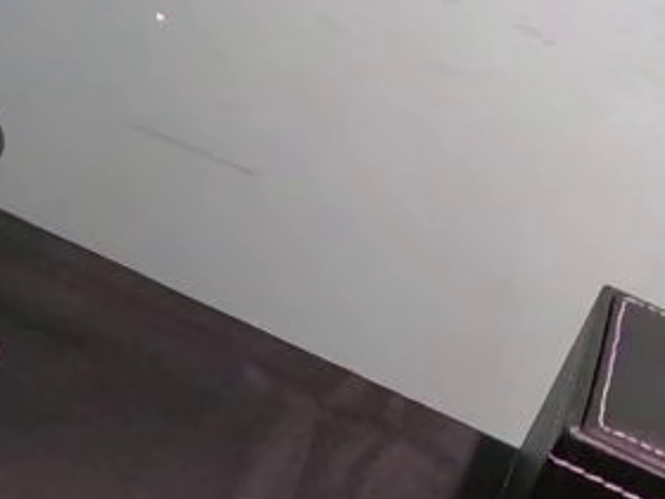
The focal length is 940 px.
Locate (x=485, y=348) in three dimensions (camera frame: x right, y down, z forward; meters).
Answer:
(0.120, 0.078, 0.734)

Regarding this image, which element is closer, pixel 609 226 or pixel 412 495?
pixel 412 495

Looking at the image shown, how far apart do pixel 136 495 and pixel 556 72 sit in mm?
454

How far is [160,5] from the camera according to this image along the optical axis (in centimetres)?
72.1

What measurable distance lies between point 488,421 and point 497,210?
0.18 m

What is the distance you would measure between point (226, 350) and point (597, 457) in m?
0.20

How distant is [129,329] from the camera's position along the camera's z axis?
15.83 inches

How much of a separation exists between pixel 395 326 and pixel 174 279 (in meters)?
0.19

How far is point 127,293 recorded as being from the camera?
0.43 metres

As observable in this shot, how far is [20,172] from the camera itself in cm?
80.7

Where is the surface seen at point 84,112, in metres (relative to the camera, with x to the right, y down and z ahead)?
(-0.203, -0.111, 0.769)

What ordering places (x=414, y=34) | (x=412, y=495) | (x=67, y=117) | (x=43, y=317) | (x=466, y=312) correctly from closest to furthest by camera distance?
(x=412, y=495), (x=43, y=317), (x=414, y=34), (x=466, y=312), (x=67, y=117)

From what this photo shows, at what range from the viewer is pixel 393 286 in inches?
29.08

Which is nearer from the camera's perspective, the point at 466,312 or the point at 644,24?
the point at 644,24

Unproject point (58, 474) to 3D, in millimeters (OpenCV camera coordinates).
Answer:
(-93, 76, 311)

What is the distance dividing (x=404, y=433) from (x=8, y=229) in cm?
21.3

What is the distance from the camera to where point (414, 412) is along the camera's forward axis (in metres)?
0.41

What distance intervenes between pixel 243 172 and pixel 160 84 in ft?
0.31

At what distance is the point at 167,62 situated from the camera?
2.409 ft

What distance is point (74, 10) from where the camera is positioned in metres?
0.74

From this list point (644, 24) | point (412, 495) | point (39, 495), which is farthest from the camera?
point (644, 24)

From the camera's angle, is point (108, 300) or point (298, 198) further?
point (298, 198)

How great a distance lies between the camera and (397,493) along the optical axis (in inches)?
14.09
